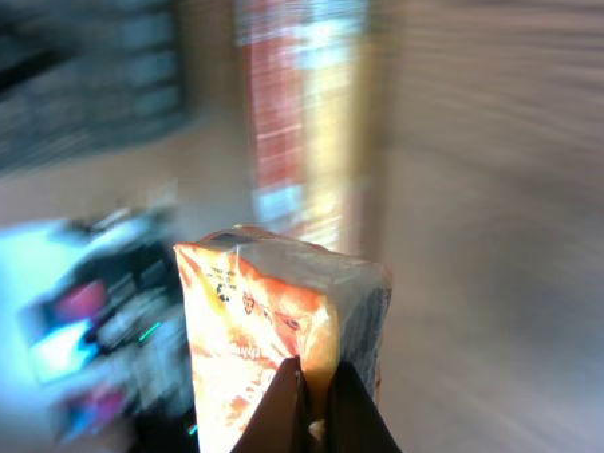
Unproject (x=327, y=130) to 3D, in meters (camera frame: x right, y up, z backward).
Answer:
(0.014, 0.050, -0.228)

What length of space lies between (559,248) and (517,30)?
0.269ft

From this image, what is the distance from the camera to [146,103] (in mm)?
470

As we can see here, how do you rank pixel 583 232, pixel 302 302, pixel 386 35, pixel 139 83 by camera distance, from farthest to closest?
pixel 139 83 > pixel 386 35 > pixel 583 232 > pixel 302 302

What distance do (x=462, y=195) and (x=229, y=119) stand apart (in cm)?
31.6

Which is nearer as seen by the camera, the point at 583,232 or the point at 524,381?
the point at 583,232

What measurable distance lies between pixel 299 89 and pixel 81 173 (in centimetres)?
66.2

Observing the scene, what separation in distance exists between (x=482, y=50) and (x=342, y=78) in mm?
69

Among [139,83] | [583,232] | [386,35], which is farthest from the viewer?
[139,83]

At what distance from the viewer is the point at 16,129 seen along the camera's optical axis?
42.2 centimetres

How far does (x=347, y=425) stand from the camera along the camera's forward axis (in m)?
0.07

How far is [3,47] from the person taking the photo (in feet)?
1.26

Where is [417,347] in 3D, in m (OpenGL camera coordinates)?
(0.066, -0.069, -0.245)

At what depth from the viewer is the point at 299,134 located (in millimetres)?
241

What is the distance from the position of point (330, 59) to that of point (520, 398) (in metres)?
0.18

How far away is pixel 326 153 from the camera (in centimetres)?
23.4

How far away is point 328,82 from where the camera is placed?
21.8cm

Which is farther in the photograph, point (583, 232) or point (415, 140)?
point (415, 140)

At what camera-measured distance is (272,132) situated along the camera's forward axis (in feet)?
0.84

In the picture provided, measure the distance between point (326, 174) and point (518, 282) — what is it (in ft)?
0.37

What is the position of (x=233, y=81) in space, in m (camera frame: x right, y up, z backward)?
(-0.066, 0.142, -0.425)

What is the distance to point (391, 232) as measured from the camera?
0.804 ft

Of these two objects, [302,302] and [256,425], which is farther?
[302,302]
